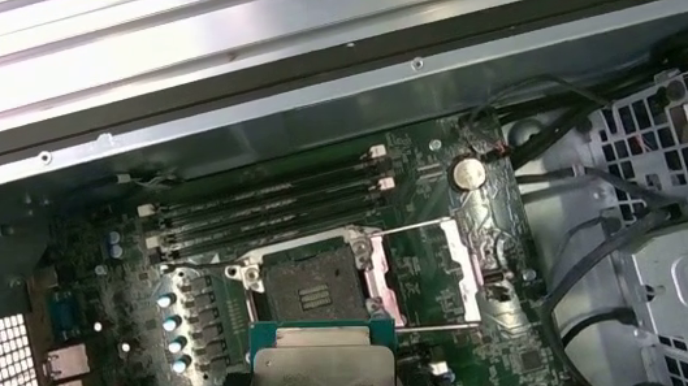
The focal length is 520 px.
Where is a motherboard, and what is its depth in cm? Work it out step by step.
Pixel: (399, 224)
Edges: (48, 368), (539, 273)
Size in the image = sqrt((539 - 48)^2 + (368 - 273)^2) = 500 px
Actual size: about 30.1 cm
Depth = focal length * actual size / size in the image = 520 * 30.1 / 500 = 31.3 cm
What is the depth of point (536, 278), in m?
0.323
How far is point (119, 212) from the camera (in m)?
0.332
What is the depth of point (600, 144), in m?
0.336
